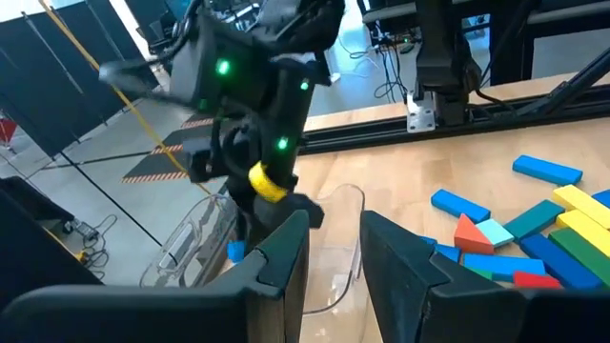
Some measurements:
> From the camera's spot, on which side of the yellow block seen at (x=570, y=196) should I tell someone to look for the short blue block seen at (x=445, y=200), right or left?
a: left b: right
a
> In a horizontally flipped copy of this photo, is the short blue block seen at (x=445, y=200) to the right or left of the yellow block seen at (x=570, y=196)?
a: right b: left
a
